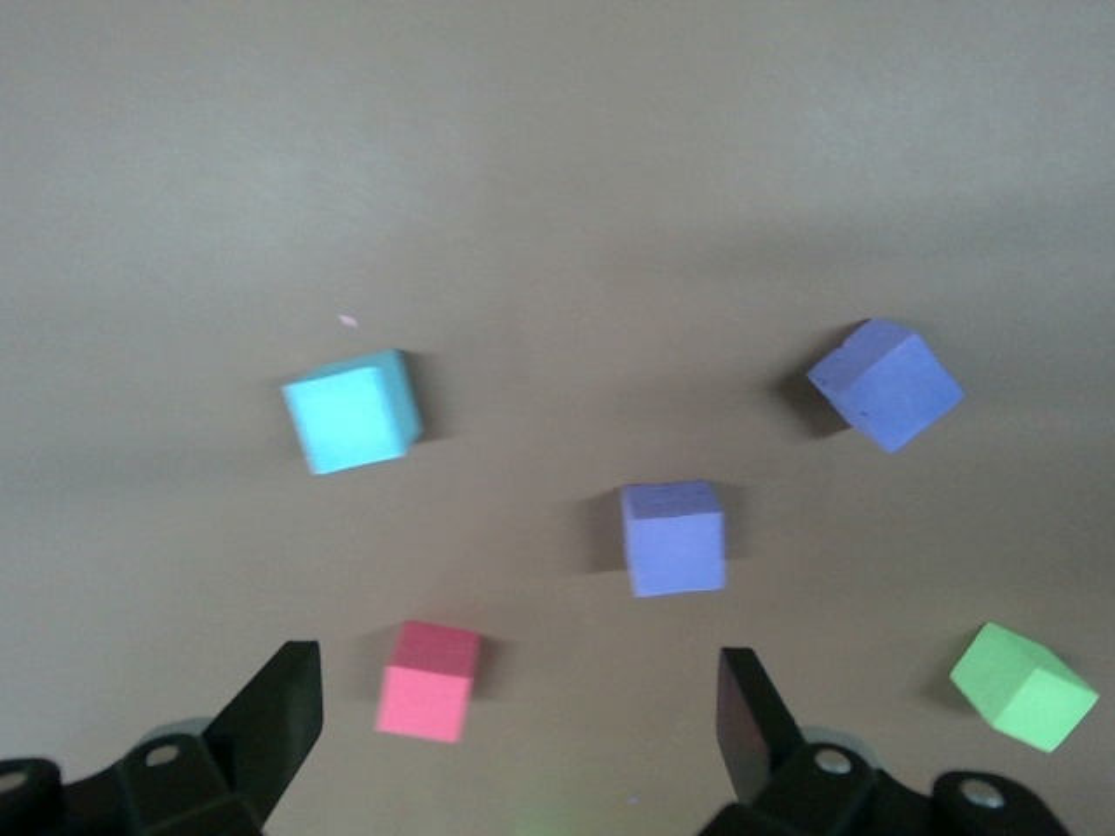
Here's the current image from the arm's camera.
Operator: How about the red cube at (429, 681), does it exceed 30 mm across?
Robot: Yep.
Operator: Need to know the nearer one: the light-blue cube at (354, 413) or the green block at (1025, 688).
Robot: The light-blue cube.
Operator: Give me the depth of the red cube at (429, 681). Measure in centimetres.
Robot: About 49.2 cm.
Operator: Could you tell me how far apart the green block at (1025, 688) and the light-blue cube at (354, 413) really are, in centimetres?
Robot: About 52.7 cm.
